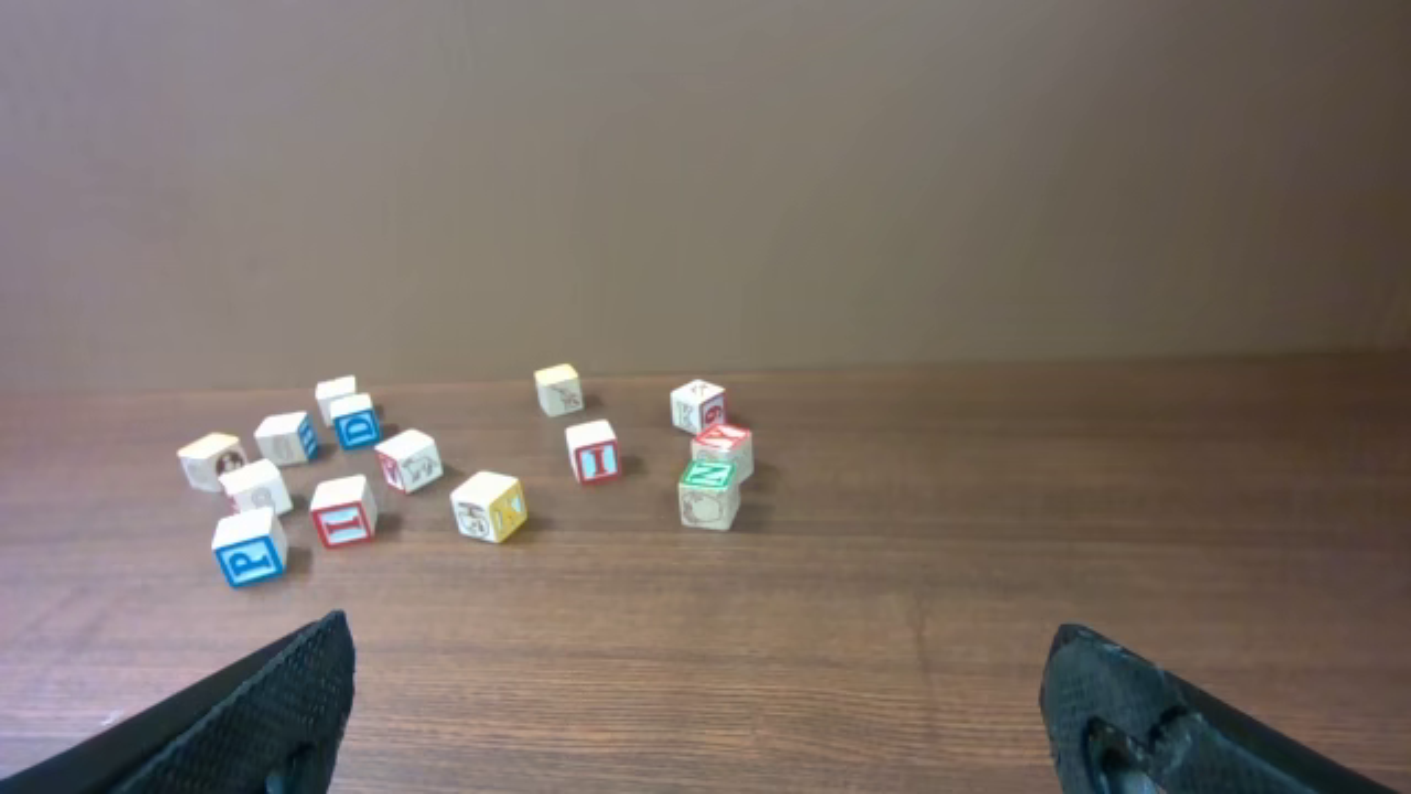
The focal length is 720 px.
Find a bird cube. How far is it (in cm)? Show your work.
Pixel: (488, 499)
Endpoints: (453, 507), (525, 507)
Size in pixels = 525 - 453 = 72 px
Real size ≈ 4.2 cm
Distance from the camera = focal length × real size / size in pixels = 720 × 4.2 / 72 = 42.0 cm
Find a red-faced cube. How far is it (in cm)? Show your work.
Pixel: (589, 437)
Endpoints: (587, 425), (600, 478)
Size in pixels = √((600 - 587)² + (478 - 425)²) = 55 px
Real size ≈ 3.7 cm
Distance from the camera = focal length × real size / size in pixels = 720 × 3.7 / 55 = 48.4 cm
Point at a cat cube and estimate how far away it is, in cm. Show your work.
Pixel: (408, 455)
Endpoints: (397, 434), (422, 486)
Size in pixels = √((422 - 397)² + (486 - 434)²) = 58 px
Real size ≈ 4.0 cm
Distance from the camera = focal length × real size / size in pixels = 720 × 4.0 / 58 = 49.7 cm
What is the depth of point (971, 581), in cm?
36.9
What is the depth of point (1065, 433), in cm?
49.4
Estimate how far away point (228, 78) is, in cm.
55.6
